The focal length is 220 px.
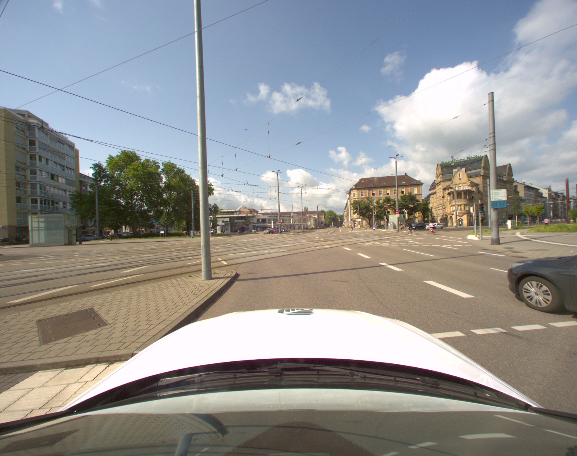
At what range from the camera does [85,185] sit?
56.8m

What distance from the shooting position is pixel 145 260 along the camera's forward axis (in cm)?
1200

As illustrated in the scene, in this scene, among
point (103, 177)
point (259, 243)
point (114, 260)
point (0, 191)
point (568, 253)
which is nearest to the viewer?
point (568, 253)

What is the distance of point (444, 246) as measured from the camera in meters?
15.2

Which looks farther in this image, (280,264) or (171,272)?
(280,264)

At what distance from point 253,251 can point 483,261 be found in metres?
12.1

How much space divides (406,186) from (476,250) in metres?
75.0

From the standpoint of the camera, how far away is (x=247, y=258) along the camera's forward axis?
1092 centimetres

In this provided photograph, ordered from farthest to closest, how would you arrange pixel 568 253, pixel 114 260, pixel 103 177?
1. pixel 103 177
2. pixel 114 260
3. pixel 568 253

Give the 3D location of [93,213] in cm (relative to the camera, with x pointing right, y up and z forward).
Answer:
(-4032, 266, 4378)

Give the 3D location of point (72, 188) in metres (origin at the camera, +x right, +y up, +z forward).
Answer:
(-50.84, 8.78, 49.76)

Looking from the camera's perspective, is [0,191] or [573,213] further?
[573,213]

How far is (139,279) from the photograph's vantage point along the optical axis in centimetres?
695

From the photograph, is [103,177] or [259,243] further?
[103,177]

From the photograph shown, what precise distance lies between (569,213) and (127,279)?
86.9 meters

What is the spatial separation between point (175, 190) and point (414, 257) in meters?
56.0

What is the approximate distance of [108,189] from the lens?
158 feet

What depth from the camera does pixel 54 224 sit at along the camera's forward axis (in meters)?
29.8

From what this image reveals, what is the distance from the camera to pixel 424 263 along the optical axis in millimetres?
9026

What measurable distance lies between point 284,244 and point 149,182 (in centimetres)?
4520

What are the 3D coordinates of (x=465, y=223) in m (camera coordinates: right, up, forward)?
(58.75, 1.07, 73.50)

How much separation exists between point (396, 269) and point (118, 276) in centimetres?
974

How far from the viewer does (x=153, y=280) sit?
671cm
